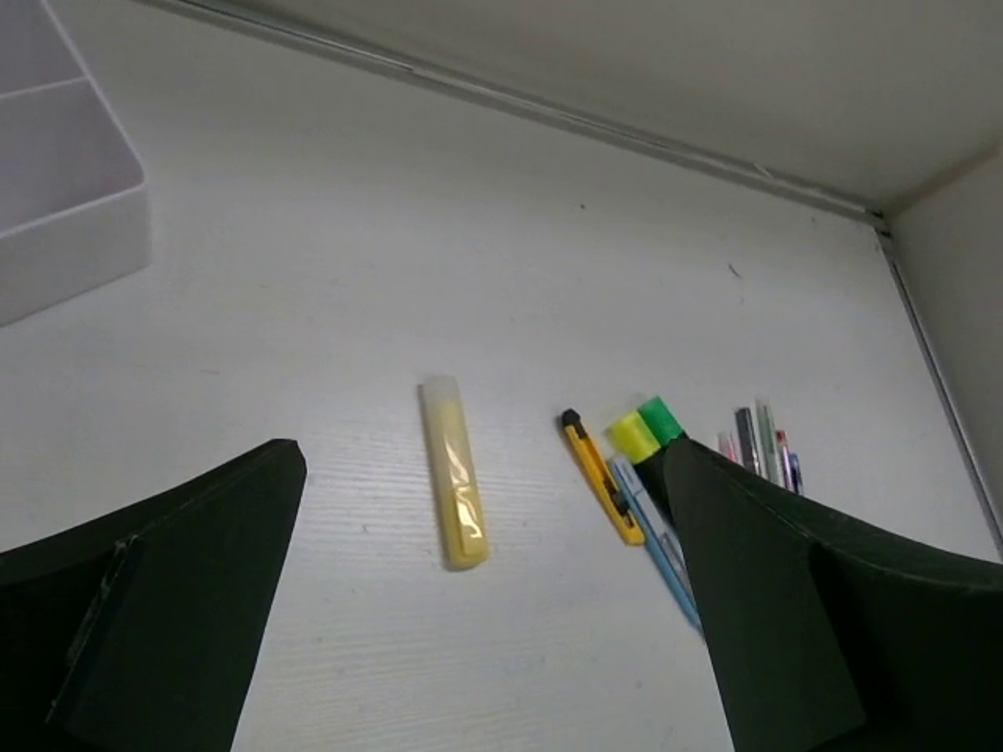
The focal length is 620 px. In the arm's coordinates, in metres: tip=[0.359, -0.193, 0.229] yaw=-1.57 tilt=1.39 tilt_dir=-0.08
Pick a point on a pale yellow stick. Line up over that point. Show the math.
Pale yellow stick: at (452, 494)
Spot straight below the gripper: (325, 590)
Offset right in the image: about 0.064 m
Offset up in the image: about 0.058 m
Image right, in the arm's axes = (cos(yaw), sin(yaw)) = (cos(-1.57), sin(-1.57)) = (0.001, -1.000)
Image up, in the arm's axes = (-sin(yaw), cos(yaw)) = (1.000, 0.001)
Move = offset right * image right + offset up * image up = 0.064 * (0.001, -1.000) + 0.058 * (1.000, 0.001) = (0.058, -0.064) m
New position = tip + move = (0.359, -0.193) + (0.058, -0.064) = (0.417, -0.257) m
Length of the move = sqrt(0.058^2 + (-0.064)^2) = 0.086 m
Already lined up (within 0.02 m)? 0.086 >= 0.02, so no
